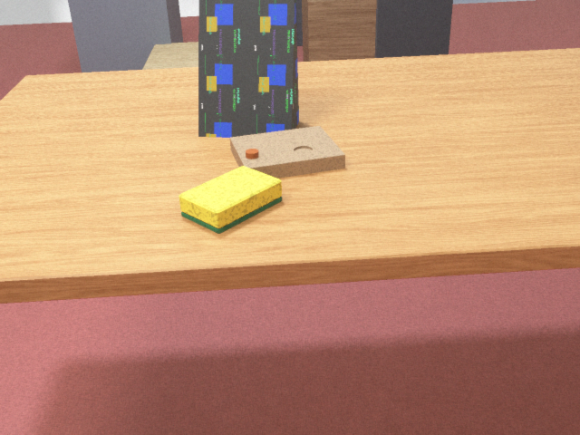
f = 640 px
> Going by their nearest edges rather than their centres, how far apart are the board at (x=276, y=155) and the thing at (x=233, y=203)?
roughly 0.8 centimetres
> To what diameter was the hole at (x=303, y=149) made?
roughly 2.5 centimetres
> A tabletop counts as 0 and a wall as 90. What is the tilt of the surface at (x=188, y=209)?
roughly 88 degrees
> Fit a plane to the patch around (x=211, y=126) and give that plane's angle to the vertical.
roughly 20 degrees
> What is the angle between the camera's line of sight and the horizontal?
roughly 29 degrees
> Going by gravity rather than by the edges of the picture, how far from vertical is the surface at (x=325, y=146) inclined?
roughly 90 degrees
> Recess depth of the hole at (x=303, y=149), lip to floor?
roughly 0.3 centimetres
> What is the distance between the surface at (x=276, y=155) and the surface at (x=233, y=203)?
roughly 15.1 centimetres
